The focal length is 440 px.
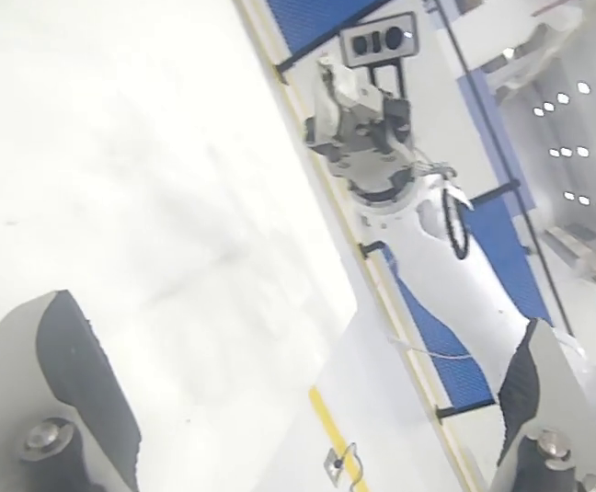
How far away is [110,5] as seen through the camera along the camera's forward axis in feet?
1.48

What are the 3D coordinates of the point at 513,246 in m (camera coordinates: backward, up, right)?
(-2.951, -0.001, 1.476)

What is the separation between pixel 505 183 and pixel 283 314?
280.7cm

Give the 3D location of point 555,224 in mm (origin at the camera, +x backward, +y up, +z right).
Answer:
(-7410, 383, 4451)

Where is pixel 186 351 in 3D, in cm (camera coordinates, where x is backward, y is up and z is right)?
(-35.4, -8.5, -9.1)

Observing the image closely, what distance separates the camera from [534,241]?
115.51 inches

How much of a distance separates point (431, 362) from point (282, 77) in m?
2.42

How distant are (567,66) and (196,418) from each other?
8435 millimetres

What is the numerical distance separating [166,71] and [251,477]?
16.64 inches

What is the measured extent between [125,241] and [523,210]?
10.054 ft

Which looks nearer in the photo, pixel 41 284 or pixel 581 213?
pixel 41 284

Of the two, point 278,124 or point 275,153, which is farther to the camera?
point 278,124

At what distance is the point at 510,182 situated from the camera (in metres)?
2.89

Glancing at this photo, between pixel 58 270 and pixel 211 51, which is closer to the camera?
pixel 58 270

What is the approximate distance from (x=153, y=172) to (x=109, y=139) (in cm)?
4.6

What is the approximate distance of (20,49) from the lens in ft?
1.06

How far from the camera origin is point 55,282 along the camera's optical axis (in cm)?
27.0

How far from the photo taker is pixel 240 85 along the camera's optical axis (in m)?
0.68

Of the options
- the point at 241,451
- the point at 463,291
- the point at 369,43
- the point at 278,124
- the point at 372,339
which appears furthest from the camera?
the point at 372,339

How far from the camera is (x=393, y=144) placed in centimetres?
35.3

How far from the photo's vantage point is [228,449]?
353 millimetres

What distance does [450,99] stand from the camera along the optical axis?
2924 millimetres

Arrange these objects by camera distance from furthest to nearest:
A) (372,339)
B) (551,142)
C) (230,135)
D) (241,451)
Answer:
(551,142) > (372,339) > (230,135) > (241,451)
